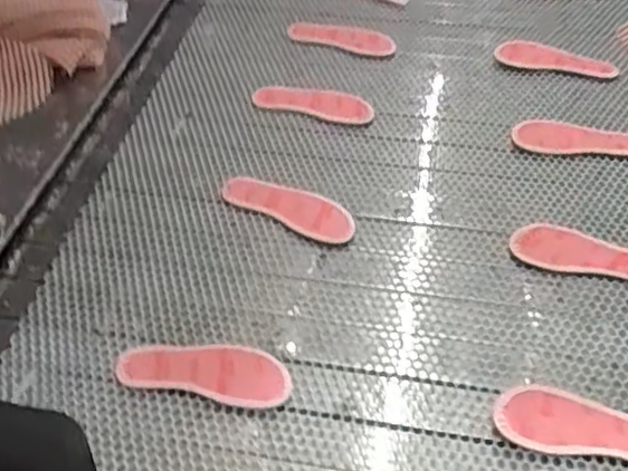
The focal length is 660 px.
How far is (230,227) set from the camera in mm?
1033

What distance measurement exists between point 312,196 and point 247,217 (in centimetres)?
10.9

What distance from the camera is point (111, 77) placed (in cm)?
129.6

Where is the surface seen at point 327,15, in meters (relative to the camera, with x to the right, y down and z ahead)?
(0.030, -0.481, 1.434)

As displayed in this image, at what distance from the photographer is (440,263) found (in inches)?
38.37

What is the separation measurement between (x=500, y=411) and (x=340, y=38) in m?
0.828

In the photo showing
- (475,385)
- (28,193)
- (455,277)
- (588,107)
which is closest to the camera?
(475,385)

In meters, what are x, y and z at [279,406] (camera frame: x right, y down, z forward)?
(-0.043, 0.218, 0.838)

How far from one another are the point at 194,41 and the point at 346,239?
1.989 ft

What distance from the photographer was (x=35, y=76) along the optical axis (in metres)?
1.301

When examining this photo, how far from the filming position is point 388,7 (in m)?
1.432

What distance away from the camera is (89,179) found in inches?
45.31

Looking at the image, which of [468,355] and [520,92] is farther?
[520,92]

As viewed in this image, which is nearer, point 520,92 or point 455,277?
point 455,277

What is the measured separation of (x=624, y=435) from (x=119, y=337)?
26.12 inches

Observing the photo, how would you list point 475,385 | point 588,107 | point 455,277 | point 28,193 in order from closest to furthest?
point 475,385
point 455,277
point 28,193
point 588,107

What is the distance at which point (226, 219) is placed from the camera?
1041mm

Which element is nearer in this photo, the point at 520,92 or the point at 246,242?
the point at 246,242

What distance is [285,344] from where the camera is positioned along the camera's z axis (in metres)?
0.906

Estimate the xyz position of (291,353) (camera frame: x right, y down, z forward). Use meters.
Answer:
(-0.031, 0.160, 0.894)

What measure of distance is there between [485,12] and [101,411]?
1087 millimetres

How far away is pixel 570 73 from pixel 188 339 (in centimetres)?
86.1

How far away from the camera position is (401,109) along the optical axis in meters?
1.196
